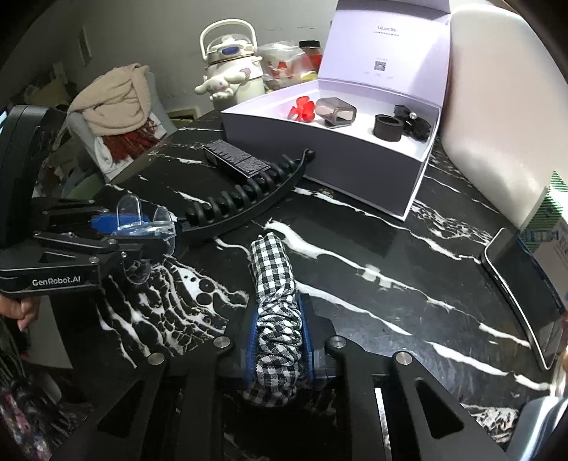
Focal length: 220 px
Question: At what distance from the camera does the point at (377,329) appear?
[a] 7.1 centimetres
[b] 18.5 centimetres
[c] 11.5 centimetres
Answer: [c]

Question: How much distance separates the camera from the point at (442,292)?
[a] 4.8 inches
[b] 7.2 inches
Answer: [a]

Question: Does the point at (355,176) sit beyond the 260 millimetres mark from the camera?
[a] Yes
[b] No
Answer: [b]

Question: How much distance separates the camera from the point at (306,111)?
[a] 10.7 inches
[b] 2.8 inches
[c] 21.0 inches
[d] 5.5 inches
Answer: [a]

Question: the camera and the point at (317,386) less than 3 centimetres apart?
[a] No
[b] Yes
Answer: [a]

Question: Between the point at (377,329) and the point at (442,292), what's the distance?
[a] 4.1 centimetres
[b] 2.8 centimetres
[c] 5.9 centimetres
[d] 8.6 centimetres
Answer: [c]

